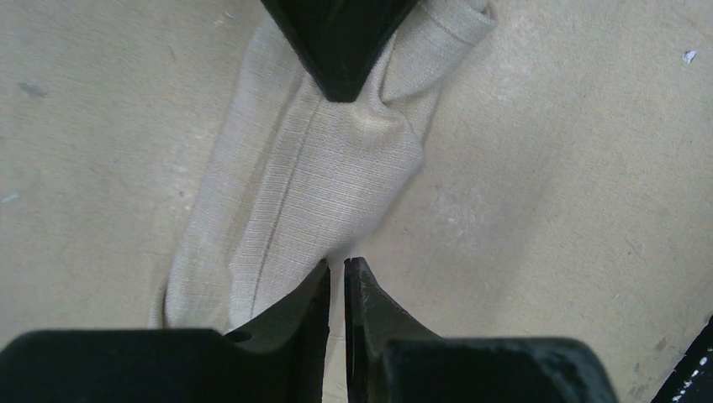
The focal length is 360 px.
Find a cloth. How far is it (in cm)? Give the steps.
Position in the image: (315, 159)
Edge pixels: (228, 115), (389, 202)
Size in the image = √((389 - 228)² + (202 - 115)²) = 183 px
Actual size ≈ 7.9 cm
Depth = focal length × actual size / size in the image = 360 × 7.9 / 183 = 15.5 cm
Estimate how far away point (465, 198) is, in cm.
17.9
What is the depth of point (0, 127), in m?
0.157
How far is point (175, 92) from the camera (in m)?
0.156
